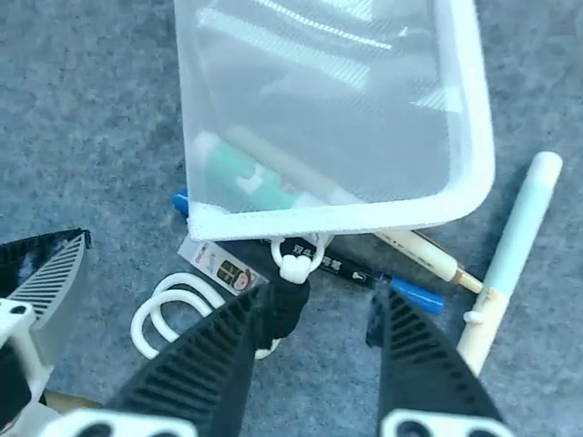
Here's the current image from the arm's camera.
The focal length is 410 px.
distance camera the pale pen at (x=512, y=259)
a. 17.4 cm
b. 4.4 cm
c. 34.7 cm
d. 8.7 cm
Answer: a.
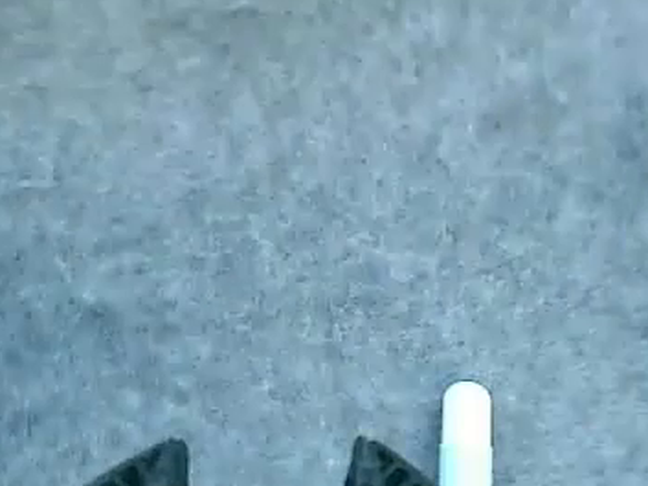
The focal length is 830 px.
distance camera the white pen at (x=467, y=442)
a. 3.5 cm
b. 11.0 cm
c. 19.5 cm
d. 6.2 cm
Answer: c.
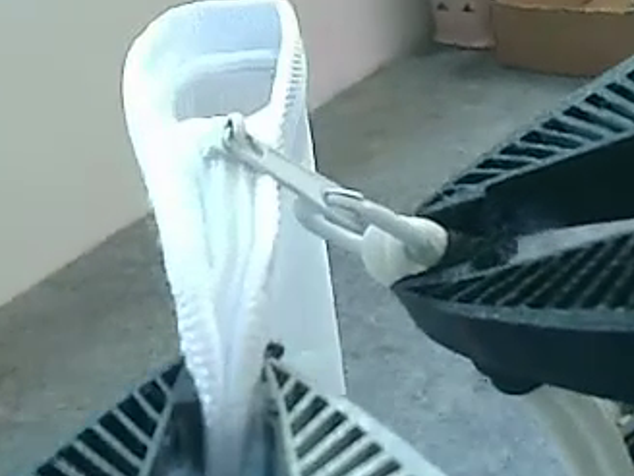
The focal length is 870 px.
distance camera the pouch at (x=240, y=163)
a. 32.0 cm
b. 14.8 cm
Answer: b.
